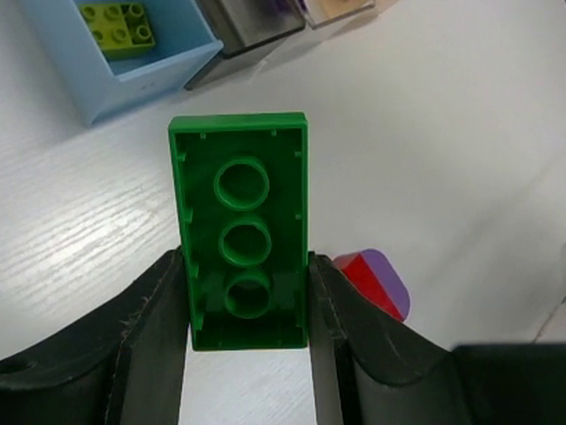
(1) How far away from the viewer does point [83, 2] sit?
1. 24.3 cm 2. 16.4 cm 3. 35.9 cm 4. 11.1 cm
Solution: 3
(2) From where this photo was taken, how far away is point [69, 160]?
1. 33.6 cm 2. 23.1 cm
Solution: 1
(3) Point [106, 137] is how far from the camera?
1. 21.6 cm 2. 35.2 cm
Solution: 2
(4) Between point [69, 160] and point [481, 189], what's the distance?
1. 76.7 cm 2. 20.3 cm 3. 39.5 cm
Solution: 3
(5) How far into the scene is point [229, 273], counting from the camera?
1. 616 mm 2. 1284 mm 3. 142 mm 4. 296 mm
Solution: 3
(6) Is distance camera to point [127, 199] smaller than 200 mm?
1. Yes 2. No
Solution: 2
